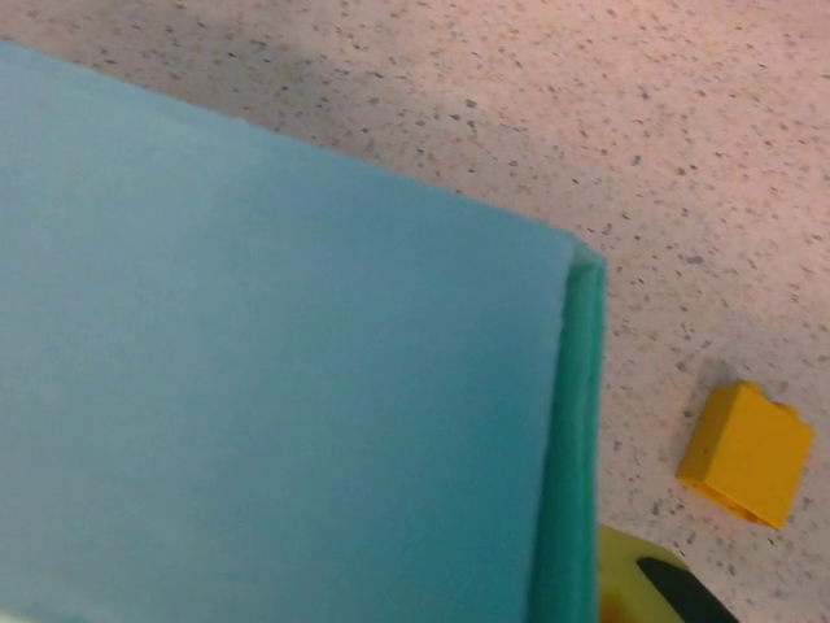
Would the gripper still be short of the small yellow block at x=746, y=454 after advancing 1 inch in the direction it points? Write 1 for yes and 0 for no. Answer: 1
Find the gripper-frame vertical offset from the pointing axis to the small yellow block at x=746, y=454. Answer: 4.6 centimetres down.
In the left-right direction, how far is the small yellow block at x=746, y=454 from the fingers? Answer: 11.0 centimetres right.
